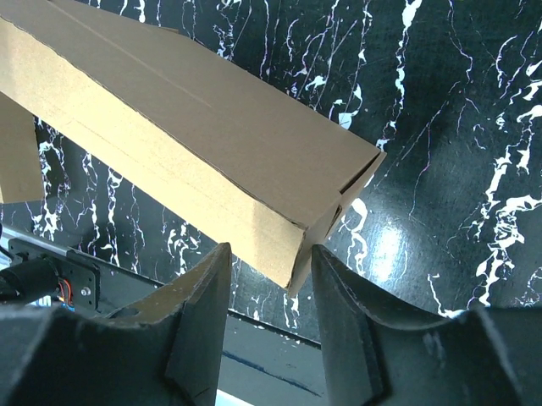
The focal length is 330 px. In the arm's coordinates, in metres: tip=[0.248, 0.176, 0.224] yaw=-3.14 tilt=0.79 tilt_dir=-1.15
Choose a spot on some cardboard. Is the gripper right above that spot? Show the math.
Cardboard: pixel (257, 169)
Spot straight below the gripper: (279, 243)
Offset right in the image ≈ -0.019 m
Offset up in the image ≈ 0.034 m
Image right, in the arm's axes = (cos(yaw), sin(yaw)) = (cos(-3.14), sin(-3.14)) = (-1.000, -0.002)
Image up, in the arm's axes = (-sin(yaw), cos(yaw)) = (0.002, -1.000)
Move = offset right × image right + offset up × image up = -0.019 × (-1.000, -0.002) + 0.034 × (0.002, -1.000) = (0.019, -0.034) m
Goal = tip + move = (0.248, 0.176) + (0.019, -0.034) = (0.267, 0.142) m
Length of the move = √(0.019² + (-0.034)²) = 0.039 m
Lined up (within 0.02 m)? 0.039 ≥ 0.02, so no
